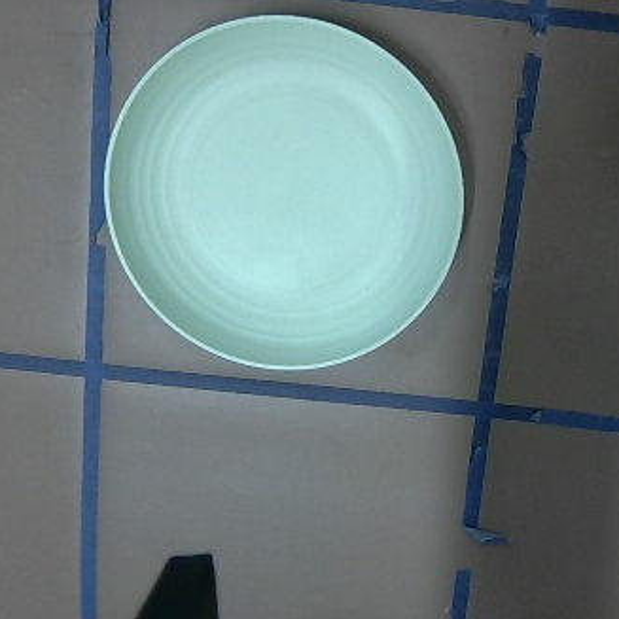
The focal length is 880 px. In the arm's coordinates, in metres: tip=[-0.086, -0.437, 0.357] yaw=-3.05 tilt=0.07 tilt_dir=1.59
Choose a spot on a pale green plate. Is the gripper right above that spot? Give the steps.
Pale green plate: at (284, 186)
Going straight down, the gripper lands at: (438, 247)
Error right in the image ≈ -0.089 m
Error up in the image ≈ 0.037 m
Image right, in the arm's axes = (cos(yaw), sin(yaw)) = (cos(-3.05), sin(-3.05)) = (-0.996, -0.091)
Image up, in the arm's axes = (-sin(yaw), cos(yaw)) = (0.091, -0.996)
Move = error right × image right + error up × image up = -0.089 × (-0.996, -0.091) + 0.037 × (0.091, -0.996) = (0.092, -0.029) m
Goal = tip + move = (-0.086, -0.437) + (0.092, -0.029) = (0.006, -0.466) m
Length of the move = √(0.092² + (-0.029)²) = 0.096 m
Lined up (within 0.02 m)? 0.096 ≥ 0.02, so no
